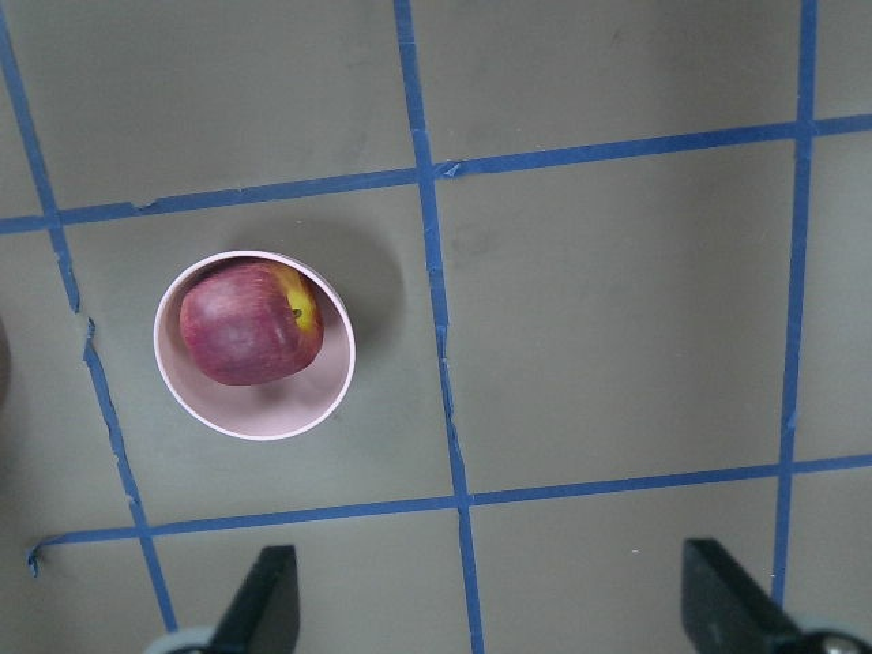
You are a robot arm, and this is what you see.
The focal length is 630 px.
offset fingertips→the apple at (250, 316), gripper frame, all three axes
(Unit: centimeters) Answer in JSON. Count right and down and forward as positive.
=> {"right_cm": -12, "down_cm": -4, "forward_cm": 20}
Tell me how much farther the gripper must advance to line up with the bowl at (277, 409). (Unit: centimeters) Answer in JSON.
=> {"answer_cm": 25}
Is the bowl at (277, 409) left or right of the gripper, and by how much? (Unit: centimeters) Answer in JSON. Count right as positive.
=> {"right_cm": -12}
